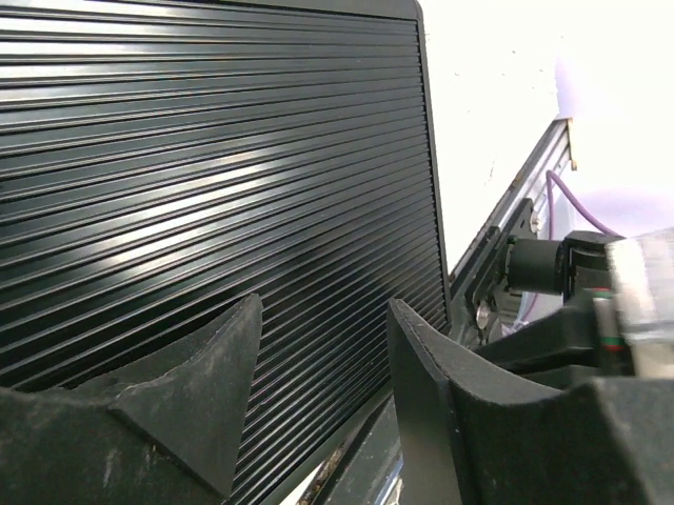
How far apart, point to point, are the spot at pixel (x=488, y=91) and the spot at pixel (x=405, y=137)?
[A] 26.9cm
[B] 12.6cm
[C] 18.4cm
A
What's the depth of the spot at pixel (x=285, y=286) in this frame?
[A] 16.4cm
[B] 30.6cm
A
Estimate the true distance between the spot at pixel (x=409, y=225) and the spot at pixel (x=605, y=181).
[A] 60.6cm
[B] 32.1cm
A
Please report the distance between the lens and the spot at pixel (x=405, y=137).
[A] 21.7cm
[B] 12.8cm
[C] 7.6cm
A
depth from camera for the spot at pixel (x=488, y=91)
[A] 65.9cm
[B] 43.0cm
B
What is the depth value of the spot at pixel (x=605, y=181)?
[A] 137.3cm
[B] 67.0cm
B
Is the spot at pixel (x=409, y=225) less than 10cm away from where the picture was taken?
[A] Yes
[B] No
B
